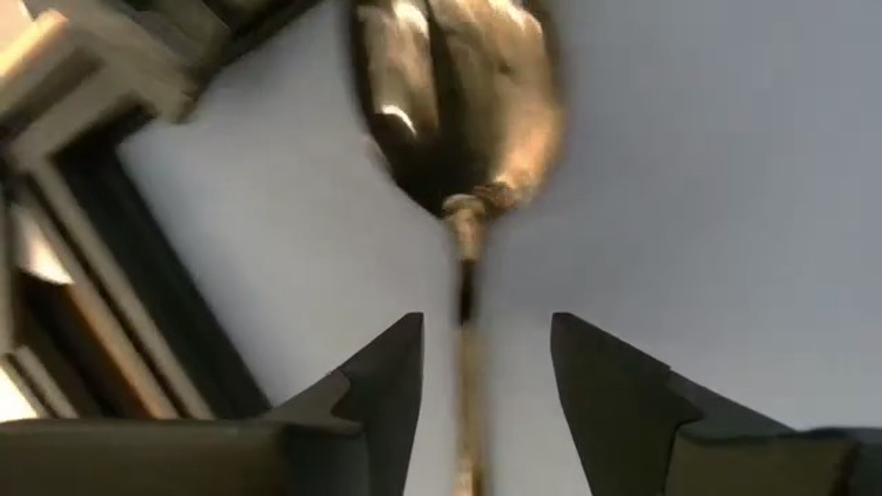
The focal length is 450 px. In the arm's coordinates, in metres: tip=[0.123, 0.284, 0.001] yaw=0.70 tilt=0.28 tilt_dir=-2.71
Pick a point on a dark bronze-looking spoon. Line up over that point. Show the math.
Dark bronze-looking spoon: at (462, 124)
Spot straight below the gripper: (489, 322)
Offset right in the image ≈ -0.005 m
Offset up in the image ≈ 0.049 m
Image right, in the arm's axes = (cos(yaw), sin(yaw)) = (cos(0.70), sin(0.70)) = (0.765, 0.644)
Image up, in the arm's axes = (-sin(yaw), cos(yaw)) = (-0.644, 0.765)
Move = offset right × image right + offset up × image up = -0.005 × (0.765, 0.644) + 0.049 × (-0.644, 0.765) = (-0.035, 0.034) m
Target = tip + move = (0.123, 0.284) + (-0.035, 0.034) = (0.088, 0.318) m
Length of the move = √((-0.035)² + 0.034²) = 0.049 m
Lined up to begin with (within 0.02 m)? 0.049 ≥ 0.02, so no
